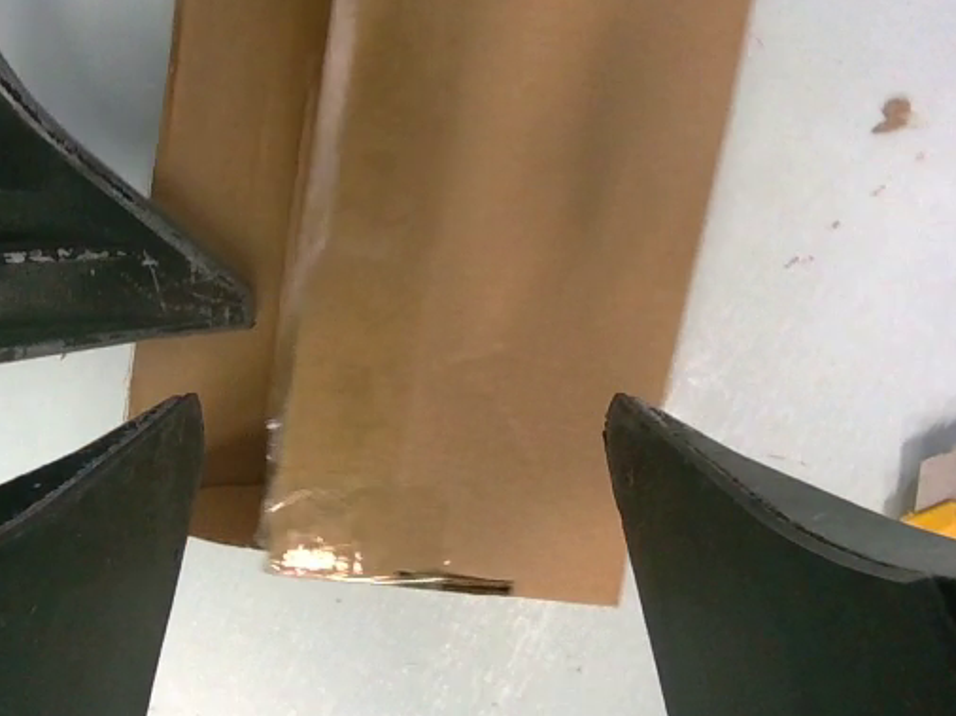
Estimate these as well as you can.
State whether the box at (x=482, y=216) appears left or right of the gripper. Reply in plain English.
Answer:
Right, I think.
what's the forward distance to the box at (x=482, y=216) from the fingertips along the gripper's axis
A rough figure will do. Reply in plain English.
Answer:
It's 6 cm.
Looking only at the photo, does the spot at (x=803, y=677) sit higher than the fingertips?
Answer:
No.
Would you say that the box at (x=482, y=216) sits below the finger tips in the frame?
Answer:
No.
